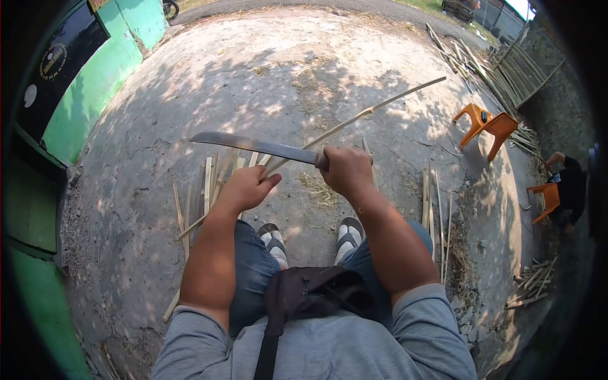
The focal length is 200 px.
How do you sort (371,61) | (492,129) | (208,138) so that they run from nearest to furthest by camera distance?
(208,138), (492,129), (371,61)

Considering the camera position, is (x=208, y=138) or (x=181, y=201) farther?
(x=181, y=201)

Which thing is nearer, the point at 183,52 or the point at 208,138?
the point at 208,138

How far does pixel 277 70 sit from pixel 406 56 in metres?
1.16

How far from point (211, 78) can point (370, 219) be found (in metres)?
1.34

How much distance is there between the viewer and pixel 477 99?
114.3 centimetres

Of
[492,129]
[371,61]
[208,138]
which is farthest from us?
[371,61]

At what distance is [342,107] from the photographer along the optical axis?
99.5cm

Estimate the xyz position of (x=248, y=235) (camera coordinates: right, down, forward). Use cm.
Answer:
(-12.0, 9.0, 39.7)

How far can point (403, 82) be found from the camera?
3.590 feet

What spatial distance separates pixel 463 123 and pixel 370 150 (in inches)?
35.23

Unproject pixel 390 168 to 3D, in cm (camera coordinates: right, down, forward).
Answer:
(41.6, -12.2, 88.1)

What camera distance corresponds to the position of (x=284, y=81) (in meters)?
1.04

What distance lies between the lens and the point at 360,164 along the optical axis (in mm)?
359

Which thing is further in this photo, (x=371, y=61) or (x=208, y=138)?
(x=371, y=61)

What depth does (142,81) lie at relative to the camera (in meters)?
1.09

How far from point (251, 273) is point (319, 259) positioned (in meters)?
0.43

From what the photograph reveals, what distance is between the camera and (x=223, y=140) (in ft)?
1.23

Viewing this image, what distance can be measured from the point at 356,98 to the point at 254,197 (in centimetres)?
96.4

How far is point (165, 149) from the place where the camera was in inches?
33.16

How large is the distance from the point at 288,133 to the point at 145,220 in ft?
2.70

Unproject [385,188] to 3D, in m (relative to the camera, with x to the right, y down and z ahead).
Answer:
(0.375, -0.026, 0.857)

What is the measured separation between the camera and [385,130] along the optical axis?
0.94m
